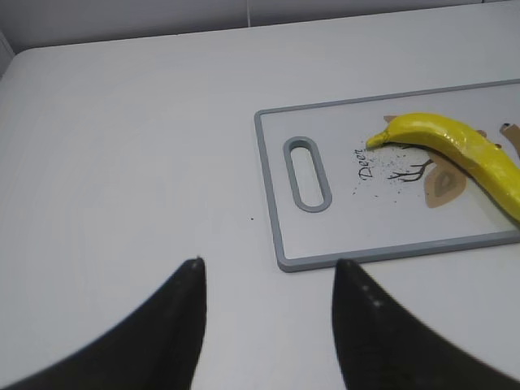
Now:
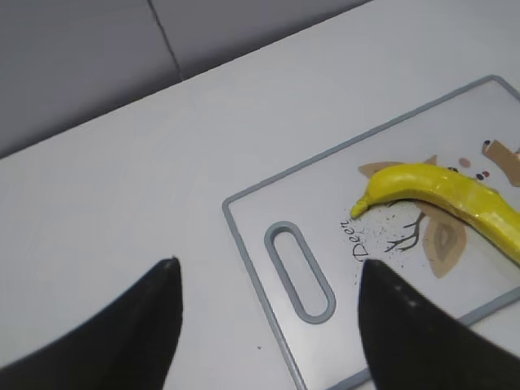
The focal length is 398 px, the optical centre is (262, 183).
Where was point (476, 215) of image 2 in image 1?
[480, 163]
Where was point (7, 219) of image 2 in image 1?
[67, 82]
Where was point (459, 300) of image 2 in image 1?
[443, 227]
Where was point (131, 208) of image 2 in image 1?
[175, 99]
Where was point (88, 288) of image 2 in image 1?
[118, 143]
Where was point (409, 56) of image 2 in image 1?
[457, 52]
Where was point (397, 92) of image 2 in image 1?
[438, 74]
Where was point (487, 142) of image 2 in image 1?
[507, 124]
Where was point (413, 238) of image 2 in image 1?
[417, 175]
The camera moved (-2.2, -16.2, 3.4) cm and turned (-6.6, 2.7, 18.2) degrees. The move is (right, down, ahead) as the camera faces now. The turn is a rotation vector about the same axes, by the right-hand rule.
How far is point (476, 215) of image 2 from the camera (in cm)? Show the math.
Same point in image 1: (480, 163)
Lens distortion: small
With the camera's turn undone = (480, 163) rotated by (6.6, -2.7, -18.2) degrees = (437, 54)
Parallax in y = 54 - 215 = -161 px
Pixels from centre = 54 - 183 = -129 px
Depth = (focal length · move down - pixels from centre · move ahead) / parallax = (398 · (-16.2) - (-129) · 3.4) / (-161) = (-6447.6 - (-438.6)) / (-161) = -6009 / (-161) = 37.3 cm
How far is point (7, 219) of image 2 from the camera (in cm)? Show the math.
Same point in image 1: (67, 82)
Lens distortion: small
With the camera's turn undone = (67, 82) rotated by (6.6, -2.7, -18.2) degrees = (7, 103)
Parallax in y = 103 - 219 = -116 px
Pixels from centre = 103 - 183 = -80 px
Depth = (focal length · move down - pixels from centre · move ahead) / parallax = (398 · (-16.2) - (-80) · 3.4) / (-116) = (-6447.6 - (-272)) / (-116) = -6175.6 / (-116) = 53.2 cm
